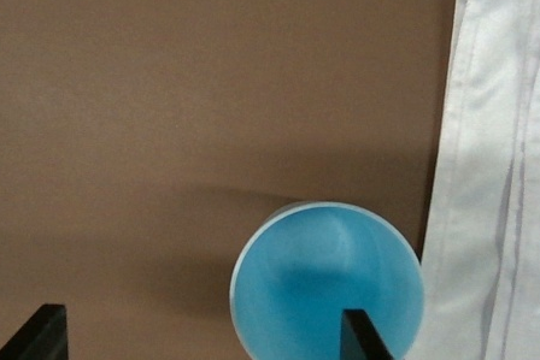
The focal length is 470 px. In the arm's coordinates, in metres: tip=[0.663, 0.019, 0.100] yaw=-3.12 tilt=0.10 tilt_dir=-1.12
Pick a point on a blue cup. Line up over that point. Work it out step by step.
Blue cup: pixel (320, 259)
Where the gripper would land: (224, 263)
Offset right in the picture ≈ 0.054 m
Offset up in the picture ≈ 0.002 m
Picture right, in the arm's axes = (cos(yaw), sin(yaw)) = (cos(-3.12), sin(-3.12)) = (-1.000, -0.022)
Picture up, in the arm's axes = (-sin(yaw), cos(yaw)) = (0.022, -1.000)
Move = offset right * picture right + offset up * picture up = 0.054 * (-1.000, -0.022) + 0.002 * (0.022, -1.000) = (-0.054, -0.003) m
New position = tip + move = (0.663, 0.019) + (-0.054, -0.003) = (0.609, 0.016) m
Length of the move = sqrt((-0.054)^2 + (-0.003)^2) = 0.054 m
Lined up before the move (within 0.02 m)? 0.054 >= 0.02, so no
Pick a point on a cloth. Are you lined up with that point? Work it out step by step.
Cloth: pixel (521, 247)
Where the gripper would land: (224, 263)
Offset right in the picture ≈ 0.164 m
Offset up in the picture ≈ 0.008 m
Picture right, in the arm's axes = (cos(yaw), sin(yaw)) = (cos(-3.12), sin(-3.12)) = (-1.000, -0.022)
Picture up, in the arm's axes = (-sin(yaw), cos(yaw)) = (0.022, -1.000)
Move = offset right * picture right + offset up * picture up = 0.164 * (-1.000, -0.022) + 0.008 * (0.022, -1.000) = (-0.164, -0.012) m
New position = tip + move = (0.663, 0.019) + (-0.164, -0.012) = (0.499, 0.007) m
Length of the move = sqrt((-0.164)^2 + (-0.012)^2) = 0.164 m
Lined up (within 0.02 m)? 0.164 >= 0.02, so no
